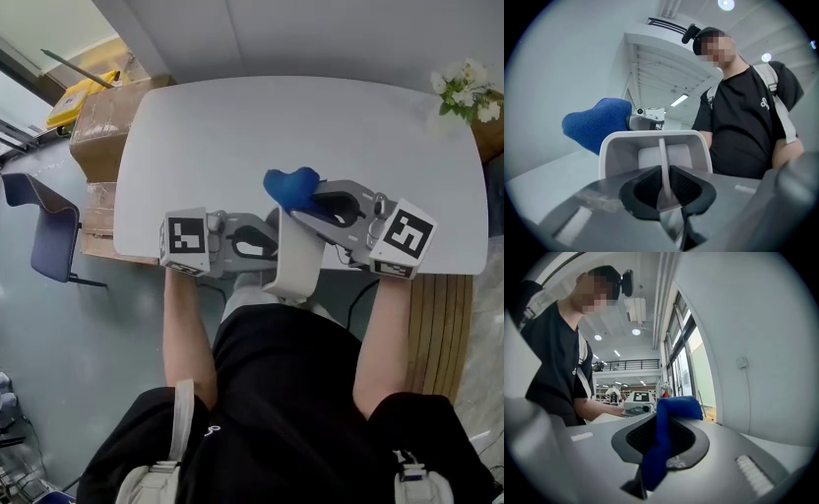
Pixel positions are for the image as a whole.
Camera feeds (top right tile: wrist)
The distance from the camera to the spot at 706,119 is 0.30 meters.
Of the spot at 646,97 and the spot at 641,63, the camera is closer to the spot at 641,63.
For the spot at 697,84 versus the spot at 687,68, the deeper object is the spot at 697,84.
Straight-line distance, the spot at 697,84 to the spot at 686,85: 0.34 meters.
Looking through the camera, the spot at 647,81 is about 2.19 meters away.
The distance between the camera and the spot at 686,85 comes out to 2.01 meters.
